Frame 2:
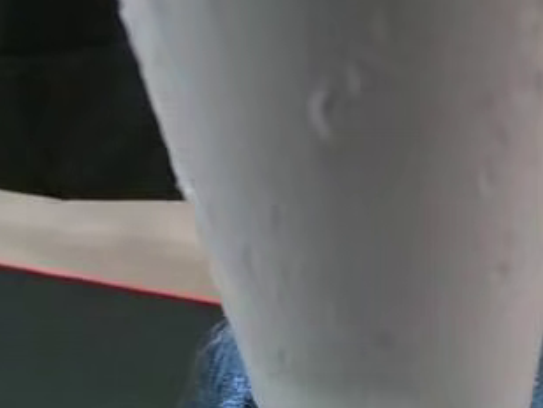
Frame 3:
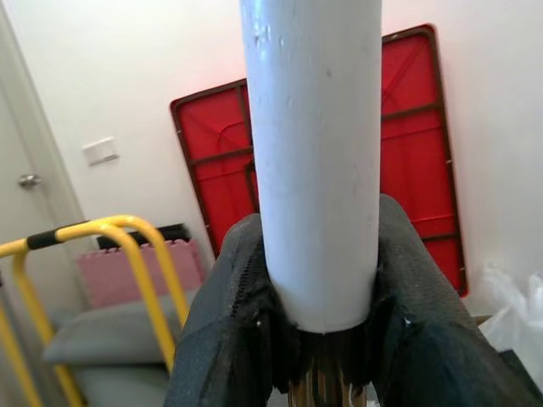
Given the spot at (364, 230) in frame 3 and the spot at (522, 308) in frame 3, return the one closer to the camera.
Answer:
The spot at (364, 230) in frame 3.
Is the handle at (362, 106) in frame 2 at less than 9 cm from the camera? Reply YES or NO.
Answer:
YES.
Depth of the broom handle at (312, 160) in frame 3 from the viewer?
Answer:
5.6 cm.
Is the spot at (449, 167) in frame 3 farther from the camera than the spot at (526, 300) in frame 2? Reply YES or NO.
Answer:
YES.
